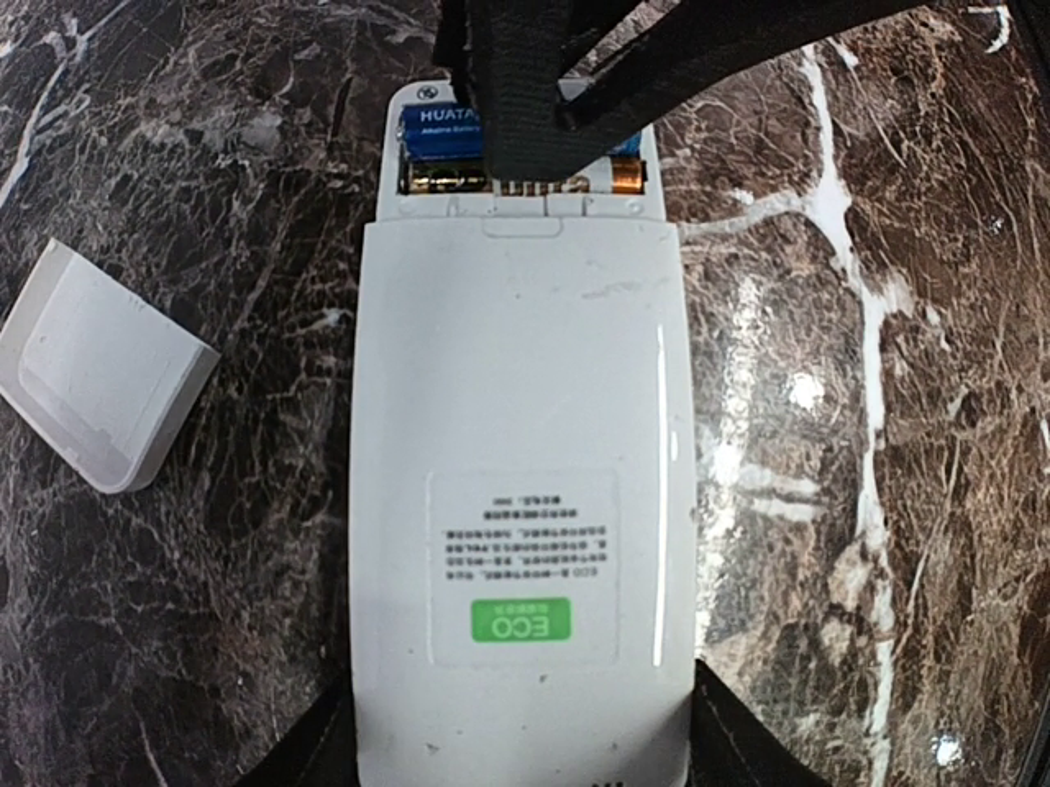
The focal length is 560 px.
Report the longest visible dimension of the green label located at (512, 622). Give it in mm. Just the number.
14

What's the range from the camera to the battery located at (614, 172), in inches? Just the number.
3.7

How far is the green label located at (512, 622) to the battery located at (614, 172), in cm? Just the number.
7.7

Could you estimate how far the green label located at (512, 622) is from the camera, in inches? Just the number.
3.1

